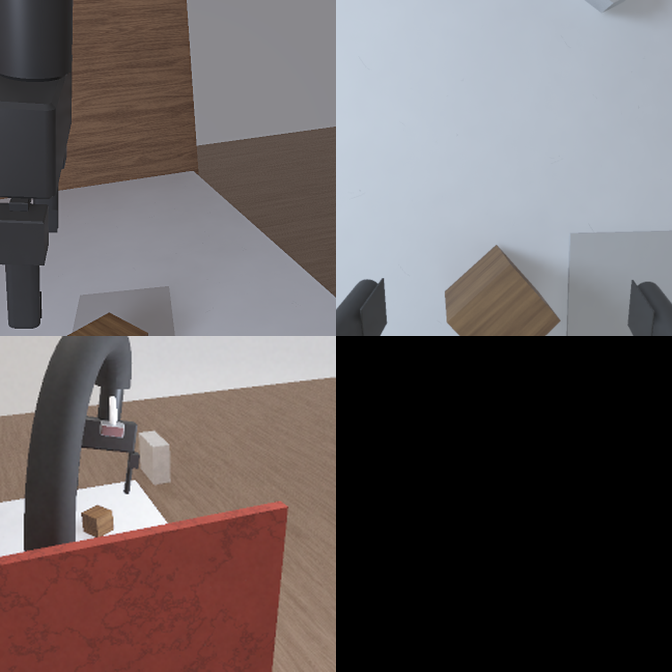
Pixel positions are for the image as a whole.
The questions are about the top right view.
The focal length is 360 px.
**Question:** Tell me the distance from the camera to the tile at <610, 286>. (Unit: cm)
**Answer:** 30.4 centimetres.

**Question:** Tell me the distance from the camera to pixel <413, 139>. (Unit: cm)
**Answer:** 27.3 centimetres.

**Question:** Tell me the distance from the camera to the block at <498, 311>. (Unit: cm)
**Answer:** 23.4 centimetres.

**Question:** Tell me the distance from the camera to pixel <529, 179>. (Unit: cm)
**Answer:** 29.1 centimetres.

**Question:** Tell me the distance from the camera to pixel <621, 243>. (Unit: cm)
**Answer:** 30.5 centimetres.

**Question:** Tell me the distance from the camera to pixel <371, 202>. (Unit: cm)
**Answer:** 26.8 centimetres.

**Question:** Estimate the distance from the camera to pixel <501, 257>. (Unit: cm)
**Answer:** 25.6 centimetres.

